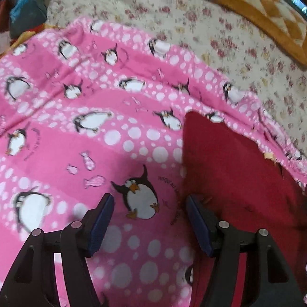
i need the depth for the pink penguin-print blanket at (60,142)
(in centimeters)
Around 15.3 centimeters
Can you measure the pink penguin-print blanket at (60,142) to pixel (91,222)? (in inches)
Around 4.9 inches
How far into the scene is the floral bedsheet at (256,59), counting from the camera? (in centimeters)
Around 24.9 centimeters
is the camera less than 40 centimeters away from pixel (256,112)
Yes
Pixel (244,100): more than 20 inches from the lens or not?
No
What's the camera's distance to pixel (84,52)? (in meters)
Around 0.249 meters
